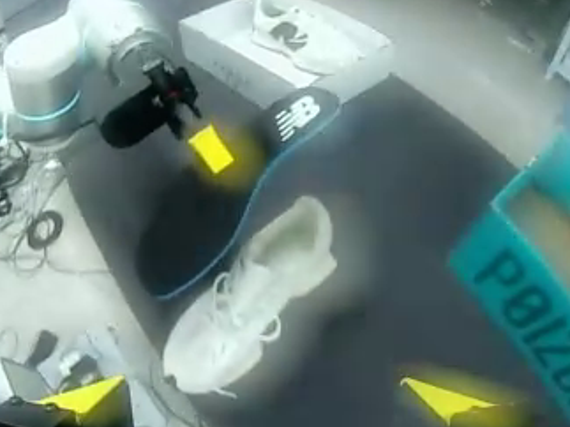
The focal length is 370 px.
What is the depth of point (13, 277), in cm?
137.0
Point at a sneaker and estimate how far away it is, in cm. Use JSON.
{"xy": [242, 295], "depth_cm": 40.7}
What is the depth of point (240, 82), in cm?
68.5
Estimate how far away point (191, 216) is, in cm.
57.7
